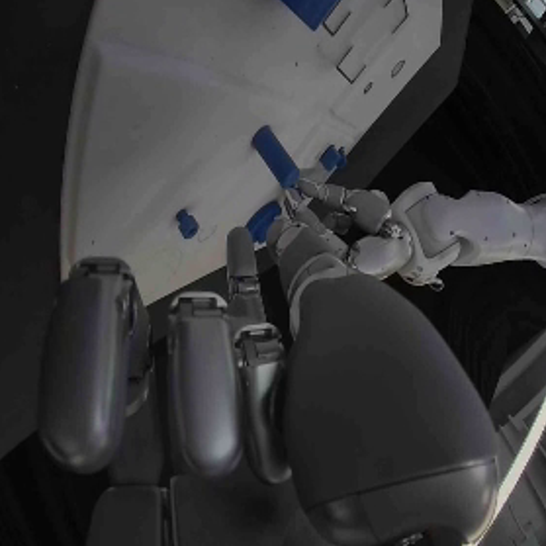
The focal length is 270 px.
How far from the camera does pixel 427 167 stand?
3.182ft

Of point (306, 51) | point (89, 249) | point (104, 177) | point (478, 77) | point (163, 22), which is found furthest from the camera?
point (478, 77)

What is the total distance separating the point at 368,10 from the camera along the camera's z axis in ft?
0.44

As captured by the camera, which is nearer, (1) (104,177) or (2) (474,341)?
(1) (104,177)

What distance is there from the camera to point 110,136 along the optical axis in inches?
3.83

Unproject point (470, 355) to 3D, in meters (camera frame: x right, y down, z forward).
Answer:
(1.097, 0.361, 1.178)

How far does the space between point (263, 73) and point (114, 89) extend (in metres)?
0.10

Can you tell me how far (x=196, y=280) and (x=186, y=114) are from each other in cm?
23.2

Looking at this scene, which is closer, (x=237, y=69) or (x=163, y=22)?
(x=163, y=22)

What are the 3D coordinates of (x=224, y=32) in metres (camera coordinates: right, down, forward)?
(-0.026, -0.093, 0.109)

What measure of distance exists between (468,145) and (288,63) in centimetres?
140.1

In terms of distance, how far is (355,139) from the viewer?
351mm

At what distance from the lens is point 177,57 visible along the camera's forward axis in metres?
0.10

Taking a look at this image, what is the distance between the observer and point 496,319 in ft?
3.56

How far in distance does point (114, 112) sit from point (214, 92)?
52mm

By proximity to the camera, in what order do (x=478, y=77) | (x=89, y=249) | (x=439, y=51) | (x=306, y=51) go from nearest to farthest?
1. (x=89, y=249)
2. (x=306, y=51)
3. (x=439, y=51)
4. (x=478, y=77)

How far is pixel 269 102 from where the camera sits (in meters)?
0.16

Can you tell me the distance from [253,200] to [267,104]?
0.12 metres

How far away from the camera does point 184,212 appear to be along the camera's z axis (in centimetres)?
17.7

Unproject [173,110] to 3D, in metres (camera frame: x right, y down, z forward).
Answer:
(-0.048, -0.062, 0.114)

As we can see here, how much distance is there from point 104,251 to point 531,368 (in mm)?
3405

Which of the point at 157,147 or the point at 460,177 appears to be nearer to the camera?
the point at 157,147

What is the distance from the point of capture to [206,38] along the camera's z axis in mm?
105
